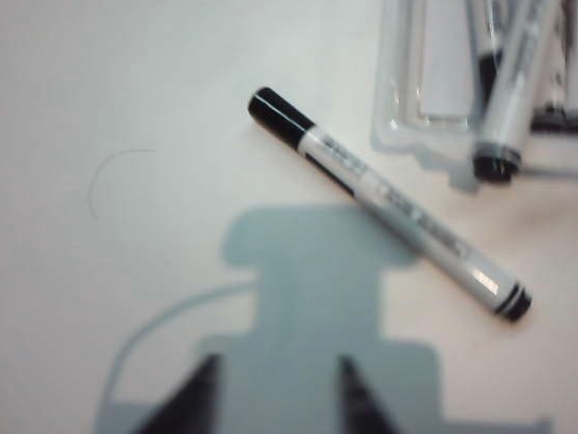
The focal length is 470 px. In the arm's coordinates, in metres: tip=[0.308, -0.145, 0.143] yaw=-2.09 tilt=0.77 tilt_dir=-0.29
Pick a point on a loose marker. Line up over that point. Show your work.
Loose marker: at (388, 205)
Going straight down, the gripper lands at: (355, 337)
Gap right in the image ≈ 0.016 m
Gap up in the image ≈ 0.053 m
Image right, in the arm's axes = (cos(yaw), sin(yaw)) = (cos(-2.09), sin(-2.09)) = (-0.496, -0.868)
Image up, in the arm's axes = (-sin(yaw), cos(yaw)) = (0.868, -0.496)
Move = gap right · image right + gap up · image up = 0.016 · (-0.496, -0.868) + 0.053 · (0.868, -0.496) = (0.038, -0.040) m
Goal = tip + move = (0.308, -0.145) + (0.038, -0.040) = (0.346, -0.185) m
Distance to move = √(0.038² + (-0.040)²) = 0.055 m
Already lined up (within 0.02 m)? 0.055 ≥ 0.02, so no
